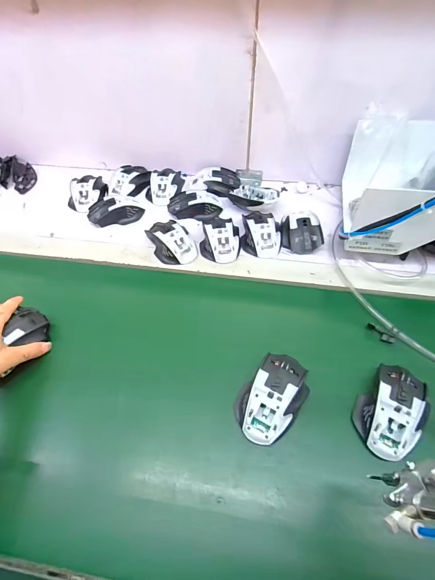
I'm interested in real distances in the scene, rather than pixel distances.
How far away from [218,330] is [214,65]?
519mm

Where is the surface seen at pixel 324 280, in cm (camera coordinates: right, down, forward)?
(18.0, -1.6, 52.1)

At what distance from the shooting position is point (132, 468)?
634mm

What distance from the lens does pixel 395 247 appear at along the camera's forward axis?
0.505 m

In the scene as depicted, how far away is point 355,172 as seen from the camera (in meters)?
0.586

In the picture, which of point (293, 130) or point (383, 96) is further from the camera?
point (293, 130)

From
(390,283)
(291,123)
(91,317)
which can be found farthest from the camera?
(91,317)

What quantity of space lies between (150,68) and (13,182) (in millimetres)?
413

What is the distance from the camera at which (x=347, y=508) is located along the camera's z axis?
0.474m

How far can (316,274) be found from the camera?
0.532 metres

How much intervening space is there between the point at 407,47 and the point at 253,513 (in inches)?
26.94

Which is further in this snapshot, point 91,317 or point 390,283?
point 91,317

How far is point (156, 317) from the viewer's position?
0.710 metres

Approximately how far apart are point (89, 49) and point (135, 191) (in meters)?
0.265

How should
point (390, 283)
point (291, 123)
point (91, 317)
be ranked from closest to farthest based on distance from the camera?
point (390, 283) < point (291, 123) < point (91, 317)

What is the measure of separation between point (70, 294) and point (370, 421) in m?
0.588

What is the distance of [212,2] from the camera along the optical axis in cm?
49.0

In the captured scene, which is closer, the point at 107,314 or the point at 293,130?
the point at 293,130

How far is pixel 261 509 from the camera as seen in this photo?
33.6 cm

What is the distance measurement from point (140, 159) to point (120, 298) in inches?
13.12

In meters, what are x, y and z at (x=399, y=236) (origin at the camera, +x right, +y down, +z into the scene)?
(0.289, -0.085, 0.491)

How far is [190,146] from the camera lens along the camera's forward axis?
0.683 m

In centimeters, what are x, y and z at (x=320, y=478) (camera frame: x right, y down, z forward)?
(17.2, 31.3, 51.4)
